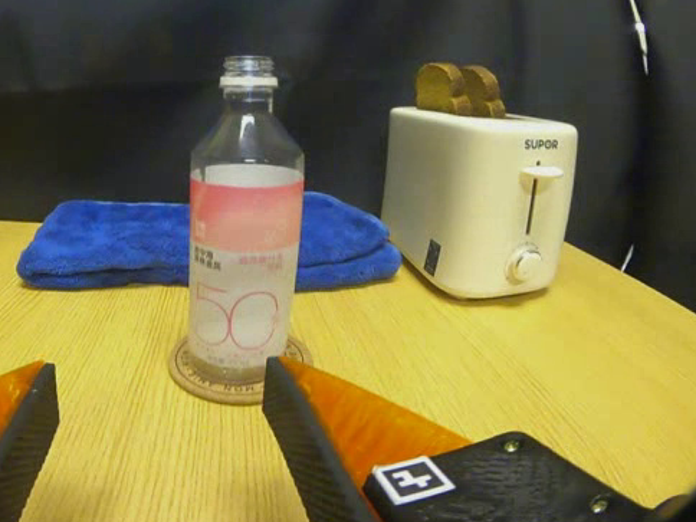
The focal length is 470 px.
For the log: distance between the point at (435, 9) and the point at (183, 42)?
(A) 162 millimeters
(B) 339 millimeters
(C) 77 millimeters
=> (B) 339 millimeters
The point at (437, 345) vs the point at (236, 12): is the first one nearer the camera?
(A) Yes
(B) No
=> (A) Yes
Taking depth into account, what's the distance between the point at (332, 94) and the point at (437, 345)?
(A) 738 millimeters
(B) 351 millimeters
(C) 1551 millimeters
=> (B) 351 millimeters
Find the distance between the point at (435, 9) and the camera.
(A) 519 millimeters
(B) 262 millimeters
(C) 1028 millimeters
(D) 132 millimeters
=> (A) 519 millimeters
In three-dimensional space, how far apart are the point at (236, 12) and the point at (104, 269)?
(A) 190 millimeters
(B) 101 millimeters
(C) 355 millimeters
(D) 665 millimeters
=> (C) 355 millimeters
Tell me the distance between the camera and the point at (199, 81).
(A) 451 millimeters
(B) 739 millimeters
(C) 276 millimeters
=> (A) 451 millimeters
